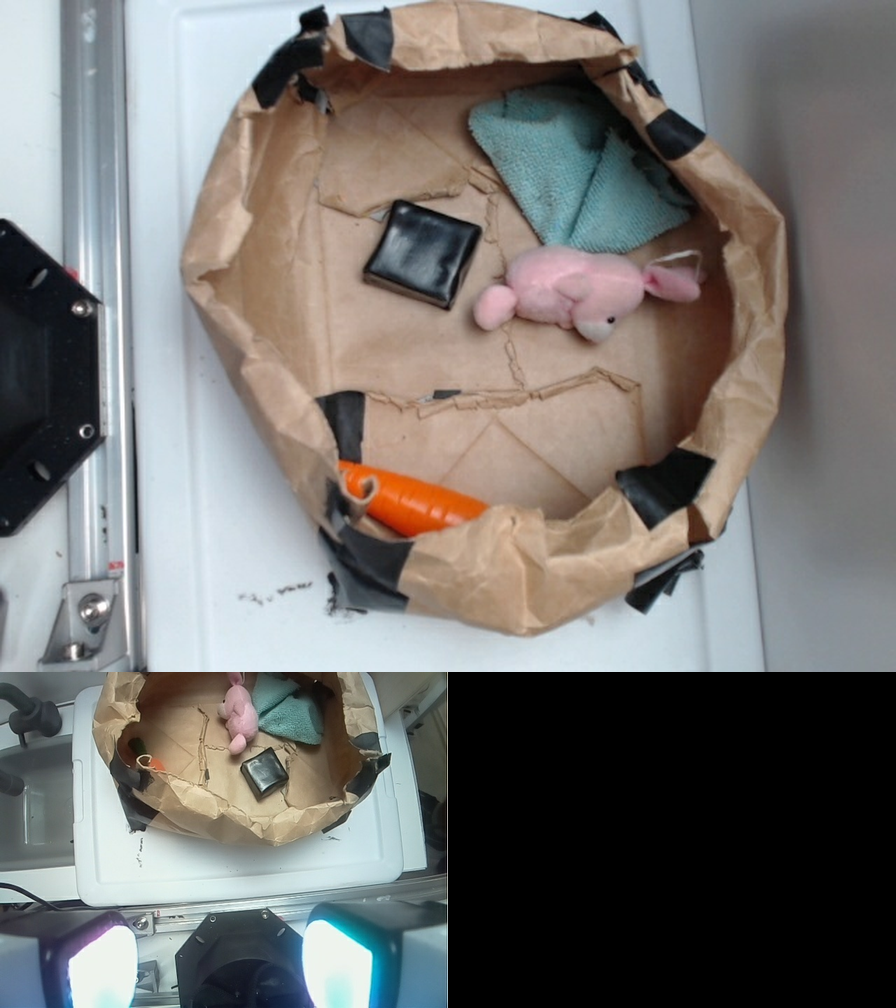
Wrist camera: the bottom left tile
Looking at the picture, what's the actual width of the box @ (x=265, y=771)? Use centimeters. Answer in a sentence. A gripper closing on the box @ (x=265, y=771) needs an opening of about 4.6cm.
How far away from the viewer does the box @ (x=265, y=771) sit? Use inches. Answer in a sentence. The box @ (x=265, y=771) has a depth from the camera of 10.9in.
